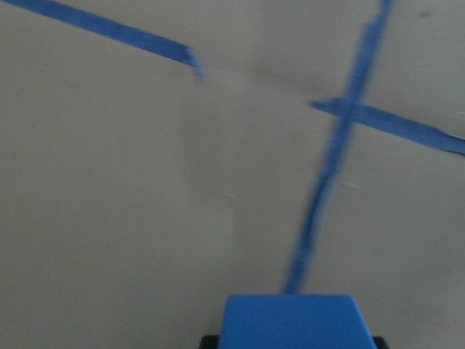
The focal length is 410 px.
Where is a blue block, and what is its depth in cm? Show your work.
Location: (283, 322)
Endpoints: (223, 322), (364, 322)
Apparent size = 364 - 223 = 141 px
Physical size: about 4.7 cm
Depth = focal length * physical size / apparent size = 410 * 4.7 / 141 = 13.7 cm
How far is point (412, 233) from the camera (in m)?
0.206
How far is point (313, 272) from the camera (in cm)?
21.4
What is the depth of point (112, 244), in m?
0.233
